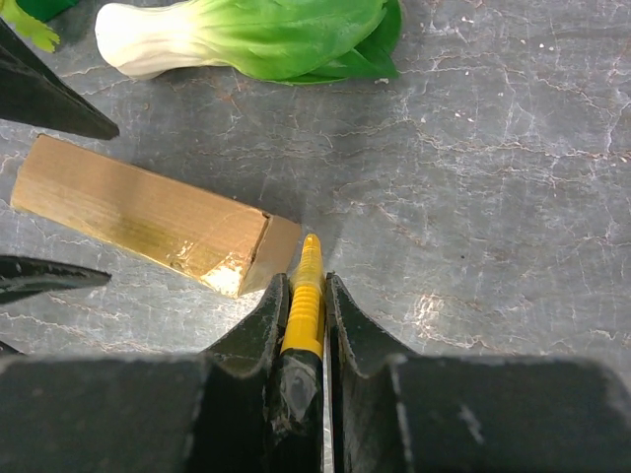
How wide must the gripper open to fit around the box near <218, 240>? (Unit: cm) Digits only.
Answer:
5.1
